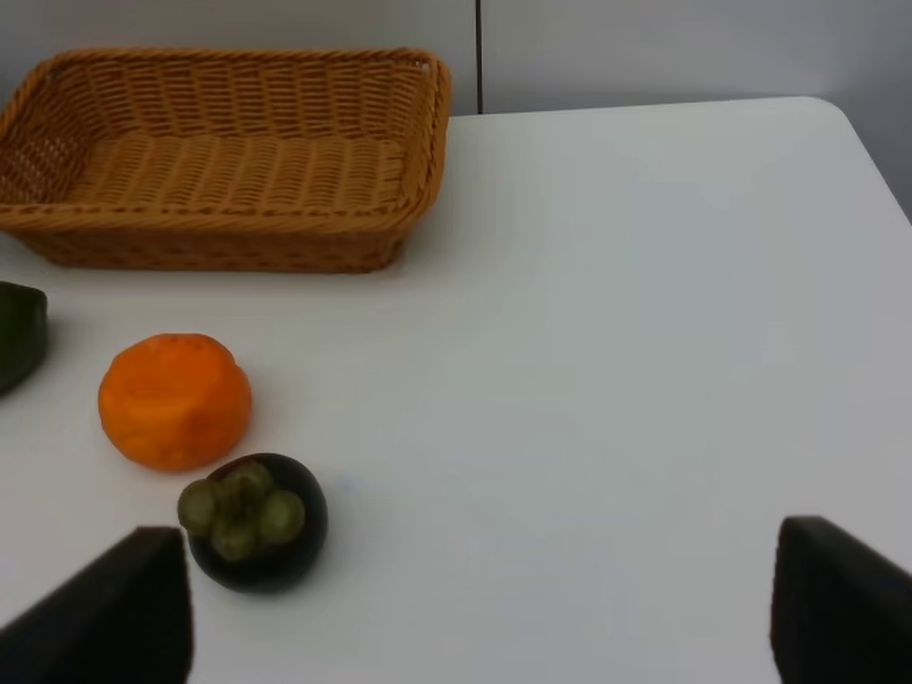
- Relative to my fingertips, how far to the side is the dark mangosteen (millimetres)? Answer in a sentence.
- For the fingers to line up with the dark mangosteen, the hand should shift 89 millimetres to the left.
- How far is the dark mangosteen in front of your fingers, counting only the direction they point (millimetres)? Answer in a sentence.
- The forward offset of the dark mangosteen from the gripper's fingertips along the gripper's axis is 220 millimetres.
